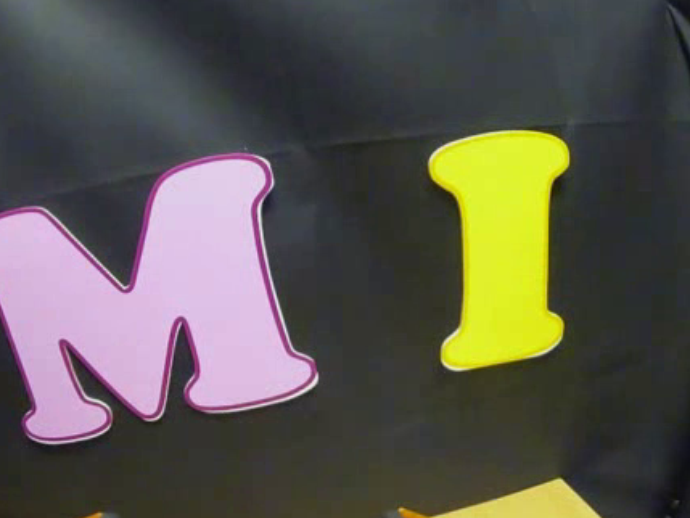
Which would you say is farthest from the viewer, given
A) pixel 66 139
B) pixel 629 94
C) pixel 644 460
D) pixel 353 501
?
pixel 644 460

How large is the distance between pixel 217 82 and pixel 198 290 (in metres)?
0.237

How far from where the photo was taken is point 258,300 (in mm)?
514

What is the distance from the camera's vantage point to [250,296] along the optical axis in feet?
1.679

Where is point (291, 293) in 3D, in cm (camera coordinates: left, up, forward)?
(5.4, -4.0, 52.2)

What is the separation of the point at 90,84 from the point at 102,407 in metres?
0.394

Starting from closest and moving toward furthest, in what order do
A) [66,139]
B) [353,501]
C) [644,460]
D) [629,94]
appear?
[66,139], [629,94], [353,501], [644,460]

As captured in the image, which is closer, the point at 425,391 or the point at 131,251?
the point at 131,251

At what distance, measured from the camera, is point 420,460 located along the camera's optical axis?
2.009 feet

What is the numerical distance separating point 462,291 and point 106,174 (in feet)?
1.303

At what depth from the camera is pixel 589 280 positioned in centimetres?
58.6

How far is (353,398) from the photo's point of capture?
565mm

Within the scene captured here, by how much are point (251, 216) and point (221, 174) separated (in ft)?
0.182

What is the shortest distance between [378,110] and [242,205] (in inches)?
6.92

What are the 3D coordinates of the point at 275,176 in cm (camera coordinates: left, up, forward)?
(6.6, 9.2, 49.6)

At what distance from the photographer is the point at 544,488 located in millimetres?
679

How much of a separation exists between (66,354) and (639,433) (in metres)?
0.813

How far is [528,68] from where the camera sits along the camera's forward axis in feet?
1.711

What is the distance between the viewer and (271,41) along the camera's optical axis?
469mm

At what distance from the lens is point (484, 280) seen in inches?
22.06

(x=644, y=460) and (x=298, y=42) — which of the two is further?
(x=644, y=460)

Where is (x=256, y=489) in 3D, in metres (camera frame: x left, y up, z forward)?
(0.100, -0.327, 0.578)
